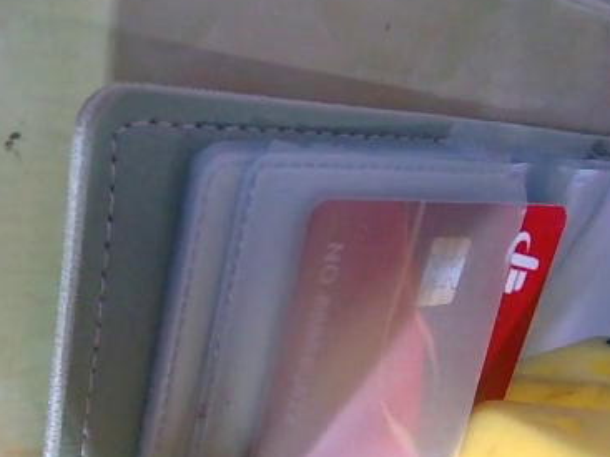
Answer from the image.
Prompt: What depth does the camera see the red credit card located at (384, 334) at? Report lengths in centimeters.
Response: around 9.6 cm

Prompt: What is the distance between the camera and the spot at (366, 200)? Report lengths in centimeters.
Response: around 8.5 cm

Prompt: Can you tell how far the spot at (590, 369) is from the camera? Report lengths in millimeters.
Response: around 128 mm

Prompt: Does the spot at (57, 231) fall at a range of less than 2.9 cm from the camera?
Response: no

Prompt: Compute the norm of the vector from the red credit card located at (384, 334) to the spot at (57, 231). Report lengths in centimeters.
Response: around 5.0 cm

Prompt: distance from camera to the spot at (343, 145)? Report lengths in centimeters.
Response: around 8.4 cm

